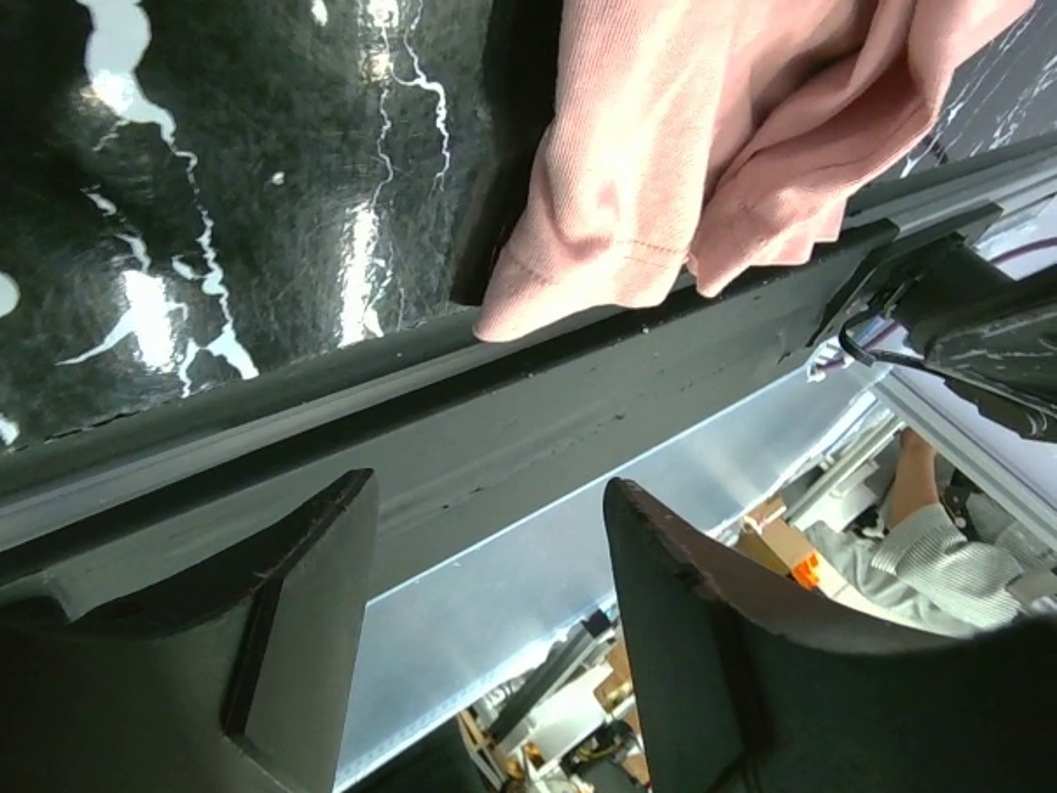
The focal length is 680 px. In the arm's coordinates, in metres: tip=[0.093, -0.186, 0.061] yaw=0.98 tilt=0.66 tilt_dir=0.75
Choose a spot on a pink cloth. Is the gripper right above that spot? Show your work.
Pink cloth: pixel (745, 74)
Going straight down, the gripper lands at: (366, 328)
Error right in the picture ≈ 0.113 m
Error up in the picture ≈ 0.034 m
Picture right, in the arm's axes = (cos(yaw), sin(yaw)) = (cos(0.98), sin(0.98)) = (0.557, 0.830)
Picture up, in the arm's axes = (-sin(yaw), cos(yaw)) = (-0.830, 0.557)
Move = error right × picture right + error up × picture up = 0.113 × (0.557, 0.830) + 0.034 × (-0.830, 0.557) = (0.035, 0.113) m
Target = tip + move = (0.093, -0.186) + (0.035, 0.113) = (0.128, -0.073) m
Length of the move = √(0.035² + 0.113²) = 0.118 m
Lined up (within 0.02 m)? 0.118 ≥ 0.02, so no
